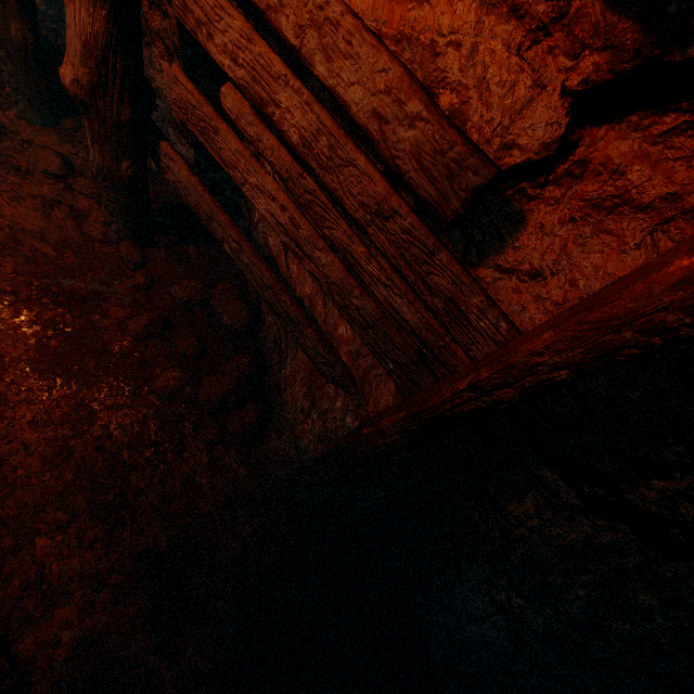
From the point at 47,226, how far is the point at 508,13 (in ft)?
11.2

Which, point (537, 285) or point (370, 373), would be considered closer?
point (537, 285)

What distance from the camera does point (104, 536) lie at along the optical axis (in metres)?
2.12

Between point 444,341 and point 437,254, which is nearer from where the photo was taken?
point 437,254

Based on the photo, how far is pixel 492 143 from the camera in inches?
49.1

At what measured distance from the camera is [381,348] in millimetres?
1809

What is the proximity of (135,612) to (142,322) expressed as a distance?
187cm

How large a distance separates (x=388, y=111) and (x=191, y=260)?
102 inches

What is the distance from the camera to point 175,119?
303cm

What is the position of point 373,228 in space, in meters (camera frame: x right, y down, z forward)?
(0.11, -0.51, 1.50)

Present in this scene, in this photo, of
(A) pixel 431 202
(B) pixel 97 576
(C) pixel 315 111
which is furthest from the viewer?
(B) pixel 97 576

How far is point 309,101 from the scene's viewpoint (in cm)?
144

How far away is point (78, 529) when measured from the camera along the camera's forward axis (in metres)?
2.08

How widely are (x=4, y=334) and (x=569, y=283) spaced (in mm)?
3191

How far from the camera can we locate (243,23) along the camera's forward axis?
58.8 inches

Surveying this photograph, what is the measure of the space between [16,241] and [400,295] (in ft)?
9.88

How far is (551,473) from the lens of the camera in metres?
1.45

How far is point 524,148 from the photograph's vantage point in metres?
1.18

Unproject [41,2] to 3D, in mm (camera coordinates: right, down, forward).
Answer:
(-3378, -3810, 3840)

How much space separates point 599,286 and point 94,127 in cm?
290

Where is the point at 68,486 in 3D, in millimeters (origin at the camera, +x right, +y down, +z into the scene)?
(-1736, 870, 2166)

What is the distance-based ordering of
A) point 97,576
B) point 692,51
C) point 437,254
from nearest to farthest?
point 692,51 < point 437,254 < point 97,576

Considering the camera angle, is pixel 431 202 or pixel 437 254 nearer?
pixel 431 202
